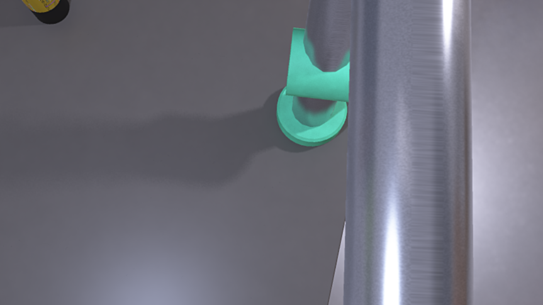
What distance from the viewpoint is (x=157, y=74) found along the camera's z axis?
844 millimetres

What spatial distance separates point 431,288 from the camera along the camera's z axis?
0.233 m

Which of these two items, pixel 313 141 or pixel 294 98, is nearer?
pixel 294 98

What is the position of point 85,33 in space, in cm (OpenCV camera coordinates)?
(-31.8, -20.4, 86.0)

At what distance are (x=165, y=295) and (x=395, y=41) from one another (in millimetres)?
615

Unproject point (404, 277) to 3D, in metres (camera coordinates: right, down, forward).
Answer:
(0.062, 0.058, 0.234)

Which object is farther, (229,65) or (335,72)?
(229,65)

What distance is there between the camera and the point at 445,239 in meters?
0.237

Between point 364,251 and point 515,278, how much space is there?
1.360 metres

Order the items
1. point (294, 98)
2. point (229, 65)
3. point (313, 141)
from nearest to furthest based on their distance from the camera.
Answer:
point (294, 98), point (313, 141), point (229, 65)

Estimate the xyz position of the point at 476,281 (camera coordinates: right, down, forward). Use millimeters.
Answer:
(572, 360, 1407)

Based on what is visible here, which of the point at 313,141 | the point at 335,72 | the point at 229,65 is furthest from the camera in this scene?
the point at 229,65

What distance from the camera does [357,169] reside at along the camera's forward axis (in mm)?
259

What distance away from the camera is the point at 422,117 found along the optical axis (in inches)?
9.62

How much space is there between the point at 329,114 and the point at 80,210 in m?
0.414

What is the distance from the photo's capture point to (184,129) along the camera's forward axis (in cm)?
82.2

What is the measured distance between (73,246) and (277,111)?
1.240 feet

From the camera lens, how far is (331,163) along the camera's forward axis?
81.4 centimetres

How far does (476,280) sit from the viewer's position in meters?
1.407

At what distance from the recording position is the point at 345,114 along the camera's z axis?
0.801 metres

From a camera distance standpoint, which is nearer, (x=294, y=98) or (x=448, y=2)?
(x=448, y=2)

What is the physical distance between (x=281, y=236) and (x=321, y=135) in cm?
17.0

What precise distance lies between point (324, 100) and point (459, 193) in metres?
0.440
